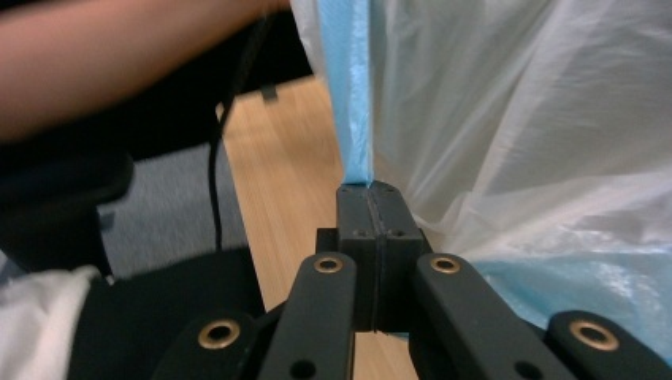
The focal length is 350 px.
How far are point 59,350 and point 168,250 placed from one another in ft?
3.288

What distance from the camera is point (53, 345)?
251 millimetres

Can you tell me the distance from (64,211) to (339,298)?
373 mm

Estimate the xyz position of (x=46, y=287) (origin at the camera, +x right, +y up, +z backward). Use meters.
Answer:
(-0.245, -0.083, -0.291)

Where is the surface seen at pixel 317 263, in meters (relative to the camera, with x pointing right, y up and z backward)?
(-0.004, -0.016, -0.072)

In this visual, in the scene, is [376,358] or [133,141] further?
[133,141]

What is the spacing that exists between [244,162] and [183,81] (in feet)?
3.000

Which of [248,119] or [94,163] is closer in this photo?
[94,163]

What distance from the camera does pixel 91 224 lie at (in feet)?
1.222

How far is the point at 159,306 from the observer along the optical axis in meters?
0.304

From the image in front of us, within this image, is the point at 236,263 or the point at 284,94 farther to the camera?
the point at 284,94

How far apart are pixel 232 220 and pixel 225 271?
88.0 cm

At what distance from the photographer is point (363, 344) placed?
21.1 cm

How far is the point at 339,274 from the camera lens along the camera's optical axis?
7.0 centimetres

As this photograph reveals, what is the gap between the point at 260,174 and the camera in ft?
1.179

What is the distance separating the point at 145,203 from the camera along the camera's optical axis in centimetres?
138.1

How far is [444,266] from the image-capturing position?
0.075 m
